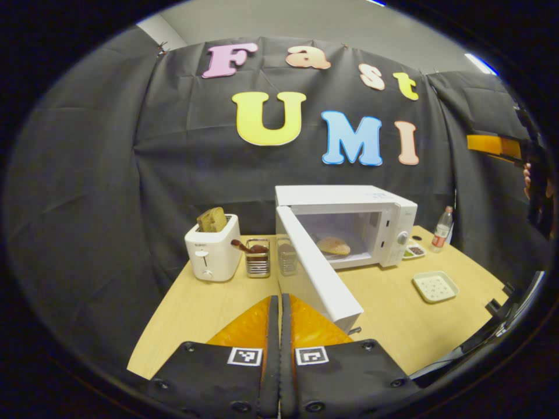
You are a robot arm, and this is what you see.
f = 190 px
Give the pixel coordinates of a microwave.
x=367, y=224
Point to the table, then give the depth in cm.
x=198, y=314, 37.8 centimeters
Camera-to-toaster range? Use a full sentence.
In this image, the depth of the toaster is roughly 47.5 centimeters.
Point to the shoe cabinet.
I don't see any shoe cabinet in this image.
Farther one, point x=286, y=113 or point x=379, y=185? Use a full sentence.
As for point x=286, y=113 and point x=379, y=185, the farther away is point x=379, y=185.
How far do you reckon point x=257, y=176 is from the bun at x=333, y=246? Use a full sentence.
Going straight from point x=257, y=176 to the bun at x=333, y=246 covers 45.9 centimeters.
